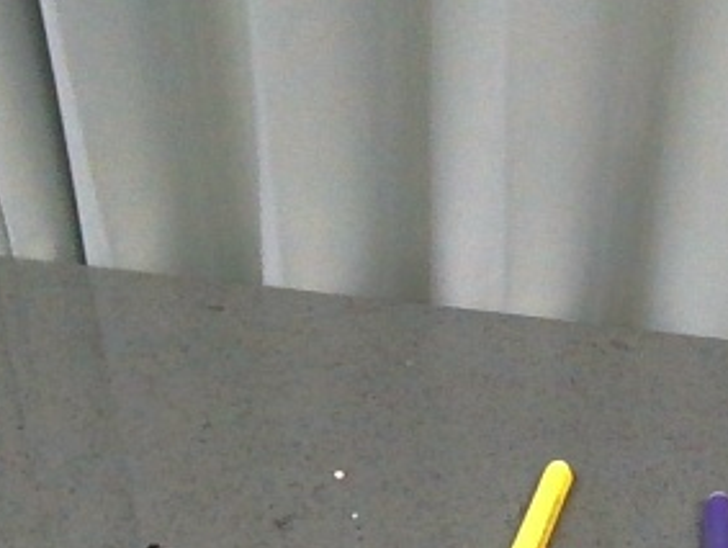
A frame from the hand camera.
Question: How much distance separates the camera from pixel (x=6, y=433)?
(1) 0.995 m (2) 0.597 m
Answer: (2)

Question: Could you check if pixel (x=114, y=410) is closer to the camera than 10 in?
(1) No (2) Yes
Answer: (1)

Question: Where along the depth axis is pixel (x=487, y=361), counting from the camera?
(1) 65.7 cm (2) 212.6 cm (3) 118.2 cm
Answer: (1)

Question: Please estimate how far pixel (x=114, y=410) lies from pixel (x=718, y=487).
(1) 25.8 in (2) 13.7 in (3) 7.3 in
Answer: (2)

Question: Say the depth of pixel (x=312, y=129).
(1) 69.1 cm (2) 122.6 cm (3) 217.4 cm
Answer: (1)

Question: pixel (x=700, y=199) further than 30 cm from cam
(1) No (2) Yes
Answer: (2)

